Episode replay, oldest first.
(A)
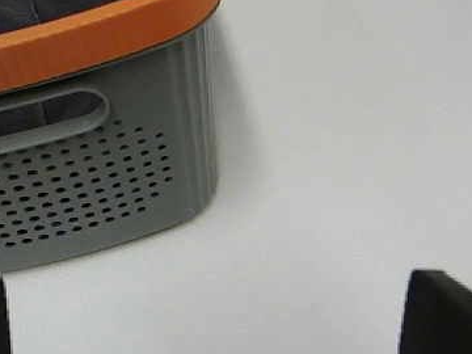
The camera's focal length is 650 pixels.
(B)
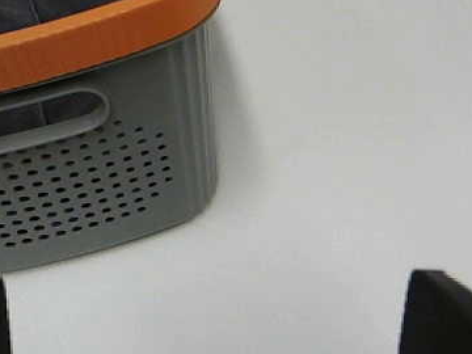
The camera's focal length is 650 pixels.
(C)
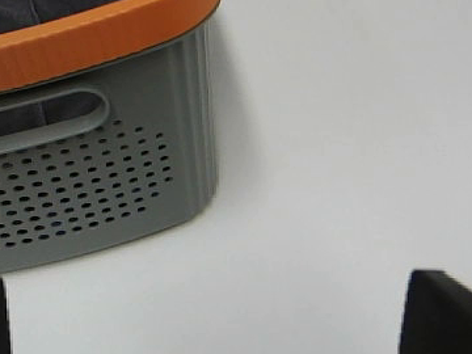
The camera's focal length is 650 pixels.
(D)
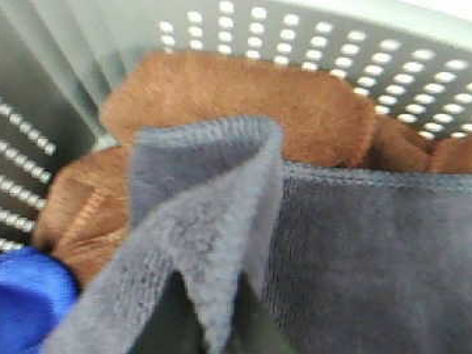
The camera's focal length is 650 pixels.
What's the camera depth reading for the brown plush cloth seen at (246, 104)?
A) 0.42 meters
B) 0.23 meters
B
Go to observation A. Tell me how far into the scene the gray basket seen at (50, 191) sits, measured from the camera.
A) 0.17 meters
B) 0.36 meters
B
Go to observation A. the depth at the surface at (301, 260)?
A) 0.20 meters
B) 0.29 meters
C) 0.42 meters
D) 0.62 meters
C
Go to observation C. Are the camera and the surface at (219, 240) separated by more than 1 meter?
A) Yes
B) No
B
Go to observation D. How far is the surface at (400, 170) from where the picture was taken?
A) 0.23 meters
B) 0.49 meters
A
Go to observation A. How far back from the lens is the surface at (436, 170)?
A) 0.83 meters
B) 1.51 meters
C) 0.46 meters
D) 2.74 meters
C
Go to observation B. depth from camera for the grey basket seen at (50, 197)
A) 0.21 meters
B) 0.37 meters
B
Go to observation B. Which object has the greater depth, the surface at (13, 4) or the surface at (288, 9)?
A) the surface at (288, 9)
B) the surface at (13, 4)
A
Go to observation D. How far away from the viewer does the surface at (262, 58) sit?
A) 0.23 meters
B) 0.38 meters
A
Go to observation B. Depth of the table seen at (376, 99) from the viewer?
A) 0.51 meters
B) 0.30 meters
A
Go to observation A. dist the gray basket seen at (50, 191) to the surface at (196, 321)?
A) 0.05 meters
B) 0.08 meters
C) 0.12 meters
C
